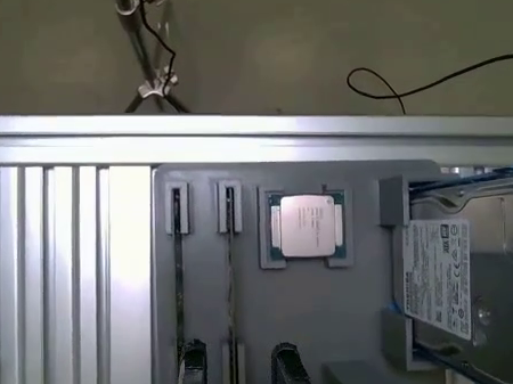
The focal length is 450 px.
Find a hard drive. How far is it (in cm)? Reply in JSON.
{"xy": [482, 251], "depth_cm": 21.4}
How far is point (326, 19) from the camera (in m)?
1.196
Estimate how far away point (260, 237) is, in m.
0.310
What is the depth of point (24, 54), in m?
1.161
